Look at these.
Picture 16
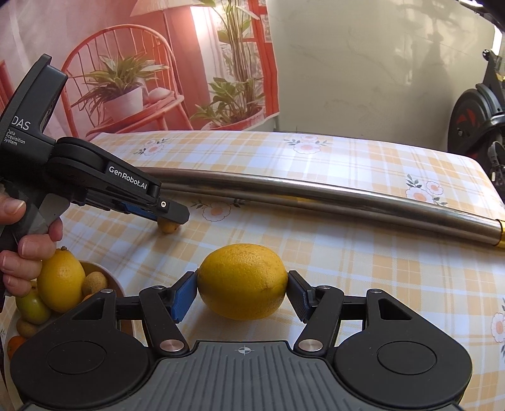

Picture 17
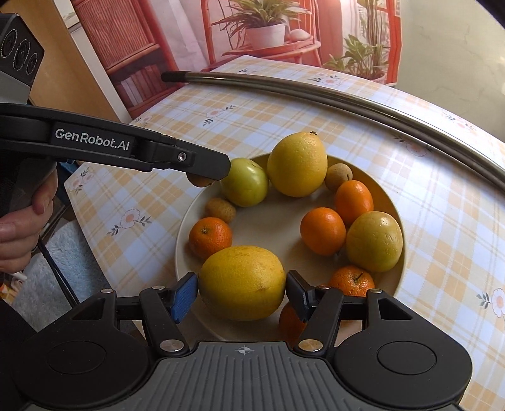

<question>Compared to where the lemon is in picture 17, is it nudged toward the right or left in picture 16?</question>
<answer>left</answer>
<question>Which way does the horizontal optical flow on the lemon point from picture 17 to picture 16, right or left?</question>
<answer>left</answer>
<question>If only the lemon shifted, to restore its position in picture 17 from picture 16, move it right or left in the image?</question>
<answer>right</answer>
